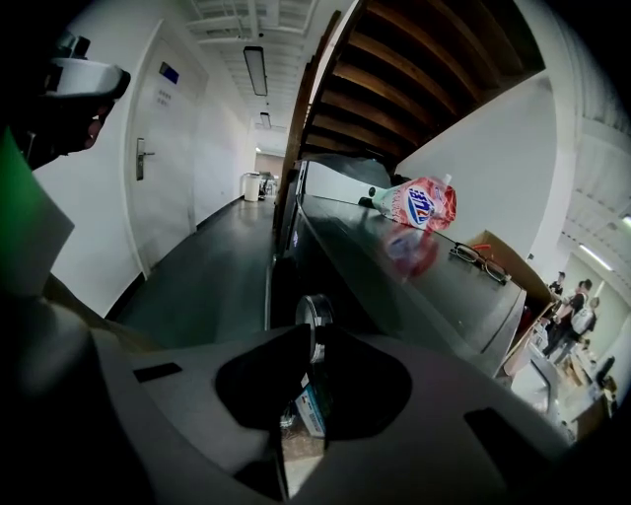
Does pixel (323, 320) or pixel (262, 134) sit farther from the camera?
Answer:
pixel (262, 134)
How far from the camera would you say pixel (272, 170) is?
Answer:
17ft
What's the z-distance of pixel (221, 165) from the camera?
Answer:
8ft
Guess how far pixel (284, 139) is from the lens.
Answer:
14ft
Checking: how far is pixel (318, 133) from my camera right now?
Answer:
5ft
What's the length of the vector from pixel (221, 165) to pixel (272, 170)?
Answer:
11ft
Is pixel (442, 260) nearer than 0.3ft to the camera or not?
Answer:
no
